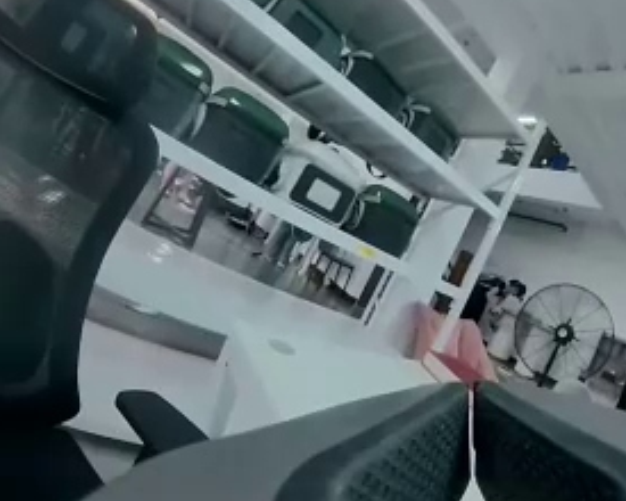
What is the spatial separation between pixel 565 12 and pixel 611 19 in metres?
0.34

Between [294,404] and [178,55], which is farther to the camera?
[178,55]

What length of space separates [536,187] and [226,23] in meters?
5.04

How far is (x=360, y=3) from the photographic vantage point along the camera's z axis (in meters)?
1.31

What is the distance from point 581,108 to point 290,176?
111.61 inches

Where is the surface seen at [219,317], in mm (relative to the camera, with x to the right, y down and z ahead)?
(-324, 227, 1279)

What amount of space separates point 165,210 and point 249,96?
11.155 ft

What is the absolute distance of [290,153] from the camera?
1.30 meters

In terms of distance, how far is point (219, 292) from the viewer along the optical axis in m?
1.51

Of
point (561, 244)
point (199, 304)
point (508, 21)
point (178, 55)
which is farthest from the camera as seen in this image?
point (561, 244)

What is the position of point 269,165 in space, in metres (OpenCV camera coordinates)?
(-0.160, -0.294, 1.270)

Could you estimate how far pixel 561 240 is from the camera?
4.56 metres

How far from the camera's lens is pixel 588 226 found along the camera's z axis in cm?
424.5

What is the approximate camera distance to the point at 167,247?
1.68m

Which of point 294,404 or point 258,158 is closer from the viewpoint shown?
point 294,404

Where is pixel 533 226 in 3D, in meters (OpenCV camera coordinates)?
(3.672, -0.372, 5.038)

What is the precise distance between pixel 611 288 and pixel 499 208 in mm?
4039

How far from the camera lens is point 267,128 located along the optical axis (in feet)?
4.02

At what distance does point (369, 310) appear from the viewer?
2.22 m

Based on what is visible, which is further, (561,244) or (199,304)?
(561,244)

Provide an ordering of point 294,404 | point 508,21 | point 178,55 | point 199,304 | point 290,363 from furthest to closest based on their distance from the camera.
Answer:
1. point 508,21
2. point 199,304
3. point 178,55
4. point 290,363
5. point 294,404

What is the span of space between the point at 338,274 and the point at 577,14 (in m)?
4.56

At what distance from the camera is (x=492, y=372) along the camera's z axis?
7.044 feet
